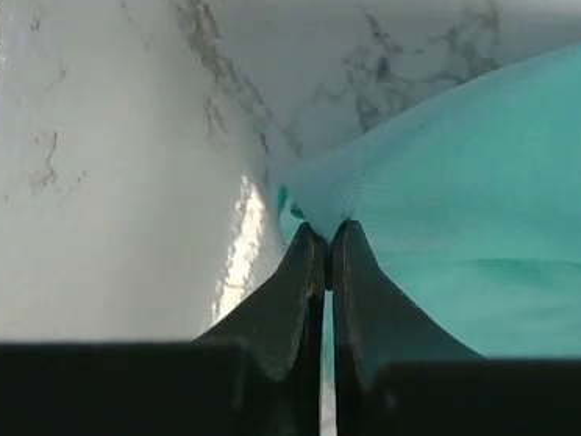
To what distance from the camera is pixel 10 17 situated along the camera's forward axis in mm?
176

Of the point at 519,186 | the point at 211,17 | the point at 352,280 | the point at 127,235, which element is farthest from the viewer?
the point at 519,186

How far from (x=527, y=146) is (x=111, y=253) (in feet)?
0.527

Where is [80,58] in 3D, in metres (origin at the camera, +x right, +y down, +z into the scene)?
(-0.063, -0.048, 0.185)

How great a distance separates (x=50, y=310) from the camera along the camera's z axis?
0.215m

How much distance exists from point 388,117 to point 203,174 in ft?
0.227

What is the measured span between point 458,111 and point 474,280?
0.248ft

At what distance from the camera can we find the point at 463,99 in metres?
0.216

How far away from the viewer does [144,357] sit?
0.036m

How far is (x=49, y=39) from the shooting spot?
181mm

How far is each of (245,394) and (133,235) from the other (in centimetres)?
17.9

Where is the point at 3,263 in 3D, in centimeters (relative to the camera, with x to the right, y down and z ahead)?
(-9.1, 1.4, 20.4)

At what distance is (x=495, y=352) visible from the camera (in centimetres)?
27.3

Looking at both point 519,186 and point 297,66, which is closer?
point 297,66

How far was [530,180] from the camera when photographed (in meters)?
0.241

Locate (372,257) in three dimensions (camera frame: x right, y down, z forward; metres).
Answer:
(0.016, 0.007, 0.118)

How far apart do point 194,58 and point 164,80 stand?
12 millimetres

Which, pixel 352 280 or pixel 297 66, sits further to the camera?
pixel 297 66

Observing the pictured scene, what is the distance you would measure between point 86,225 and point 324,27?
4.02 inches

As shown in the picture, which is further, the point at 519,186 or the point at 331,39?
the point at 519,186

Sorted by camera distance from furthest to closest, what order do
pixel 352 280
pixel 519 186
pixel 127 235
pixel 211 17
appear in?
1. pixel 519 186
2. pixel 127 235
3. pixel 211 17
4. pixel 352 280

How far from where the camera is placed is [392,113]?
8.66 inches

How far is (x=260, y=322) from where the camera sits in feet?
0.288
